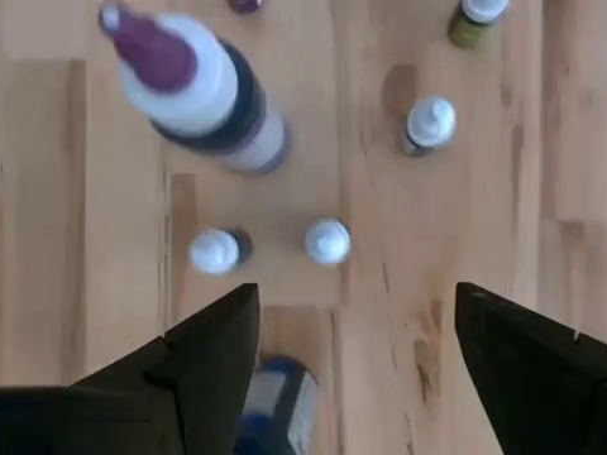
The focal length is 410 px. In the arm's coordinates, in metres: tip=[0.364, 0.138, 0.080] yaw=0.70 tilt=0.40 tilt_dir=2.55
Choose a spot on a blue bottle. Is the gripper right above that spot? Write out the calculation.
Blue bottle: pixel (285, 403)
Where the gripper would land: (366, 271)
Offset right in the image ≈ -0.029 m
Offset up in the image ≈ -0.046 m
Image right, in the arm's axes = (cos(yaw), sin(yaw)) = (cos(0.70), sin(0.70)) = (0.765, 0.644)
Image up, in the arm's axes = (-sin(yaw), cos(yaw)) = (-0.644, 0.765)
Move = offset right * image right + offset up * image up = -0.029 * (0.765, 0.644) + (-0.046) * (-0.644, 0.765) = (0.007, -0.054) m
Target = tip + move = (0.364, 0.138) + (0.007, -0.054) = (0.371, 0.084) m
Distance to move = sqrt(0.007^2 + (-0.054)^2) = 0.054 m
Lined up (within 0.02 m)? 0.054 >= 0.02, so no
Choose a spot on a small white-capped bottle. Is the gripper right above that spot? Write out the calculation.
Small white-capped bottle: pixel (328, 240)
Where the gripper would land: (366, 271)
Offset right in the image ≈ -0.015 m
Offset up in the image ≈ 0.015 m
Image right, in the arm's axes = (cos(yaw), sin(yaw)) = (cos(0.70), sin(0.70)) = (0.765, 0.644)
Image up, in the arm's axes = (-sin(yaw), cos(yaw)) = (-0.644, 0.765)
Move = offset right * image right + offset up * image up = -0.015 * (0.765, 0.644) + 0.015 * (-0.644, 0.765) = (-0.021, 0.002) m
Target = tip + move = (0.364, 0.138) + (-0.021, 0.002) = (0.343, 0.140) m
Distance to move = sqrt((-0.021)^2 + 0.002^2) = 0.021 m
Lined up (within 0.02 m)? 0.021 >= 0.02, so no
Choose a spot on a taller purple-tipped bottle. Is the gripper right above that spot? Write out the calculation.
Taller purple-tipped bottle: pixel (196, 86)
Where the gripper would land: (366, 271)
Offset right in the image ≈ -0.040 m
Offset up in the image ≈ 0.053 m
Image right, in the arm's axes = (cos(yaw), sin(yaw)) = (cos(0.70), sin(0.70)) = (0.765, 0.644)
Image up, in the arm's axes = (-sin(yaw), cos(yaw)) = (-0.644, 0.765)
Move = offset right * image right + offset up * image up = -0.040 * (0.765, 0.644) + 0.053 * (-0.644, 0.765) = (-0.065, 0.015) m
Target = tip + move = (0.364, 0.138) + (-0.065, 0.015) = (0.299, 0.153) m
Distance to move = sqrt((-0.065)^2 + 0.015^2) = 0.067 m
Lined up (within 0.02 m)? 0.067 >= 0.02, so no
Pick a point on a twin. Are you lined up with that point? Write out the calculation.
Twin: pixel (216, 250)
Where the gripper would land: (366, 271)
Offset right in the image ≈ -0.058 m
Offset up in the image ≈ 0.011 m
Image right, in the arm's axes = (cos(yaw), sin(yaw)) = (cos(0.70), sin(0.70)) = (0.765, 0.644)
Image up, in the arm's axes = (-sin(yaw), cos(yaw)) = (-0.644, 0.765)
Move = offset right * image right + offset up * image up = -0.058 * (0.765, 0.644) + 0.011 * (-0.644, 0.765) = (-0.051, -0.029) m
Target = tip + move = (0.364, 0.138) + (-0.051, -0.029) = (0.313, 0.109) m
Distance to move = sqrt((-0.051)^2 + (-0.029)^2) = 0.059 m
Lined up (within 0.02 m)? 0.059 >= 0.02, so no
